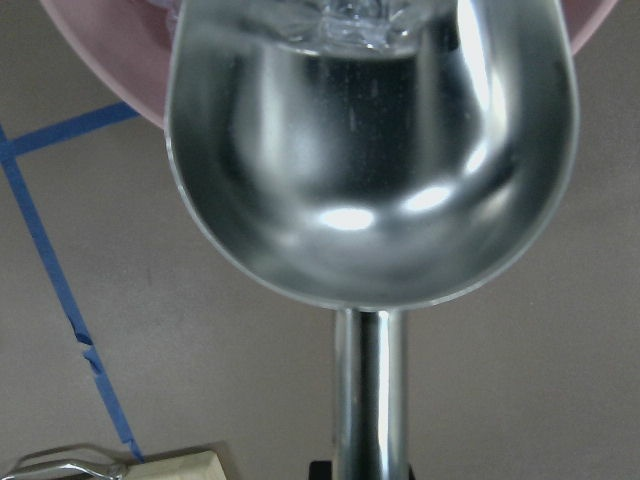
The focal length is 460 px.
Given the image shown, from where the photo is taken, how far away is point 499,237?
0.12m

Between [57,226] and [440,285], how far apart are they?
250 mm

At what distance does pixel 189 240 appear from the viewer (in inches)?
10.57

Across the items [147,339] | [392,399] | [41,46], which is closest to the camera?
[392,399]

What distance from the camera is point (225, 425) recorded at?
0.30 meters

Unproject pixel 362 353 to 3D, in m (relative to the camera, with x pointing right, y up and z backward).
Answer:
(0.010, -0.027, -0.108)

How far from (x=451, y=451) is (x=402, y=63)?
0.25 metres

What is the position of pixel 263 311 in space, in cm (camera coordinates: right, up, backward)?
(-3.4, -4.3, -27.5)

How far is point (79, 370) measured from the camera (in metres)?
0.30

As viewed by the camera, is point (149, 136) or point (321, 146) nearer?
point (321, 146)

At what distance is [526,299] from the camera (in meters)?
0.25

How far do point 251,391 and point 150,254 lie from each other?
4.13 inches

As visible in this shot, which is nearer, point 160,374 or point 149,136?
point 149,136

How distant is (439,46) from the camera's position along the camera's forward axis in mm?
113

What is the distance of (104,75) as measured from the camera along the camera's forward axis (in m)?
0.15

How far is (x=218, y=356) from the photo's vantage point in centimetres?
28.6

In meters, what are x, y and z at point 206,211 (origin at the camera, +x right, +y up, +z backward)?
(-0.028, 0.007, -0.113)

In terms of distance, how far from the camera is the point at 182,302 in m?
0.28

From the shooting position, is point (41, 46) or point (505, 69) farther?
point (41, 46)

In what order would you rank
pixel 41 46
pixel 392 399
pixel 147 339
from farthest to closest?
1. pixel 147 339
2. pixel 41 46
3. pixel 392 399

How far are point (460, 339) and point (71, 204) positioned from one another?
0.24m

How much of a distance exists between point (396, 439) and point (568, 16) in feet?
0.44

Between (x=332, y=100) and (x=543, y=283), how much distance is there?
191 millimetres
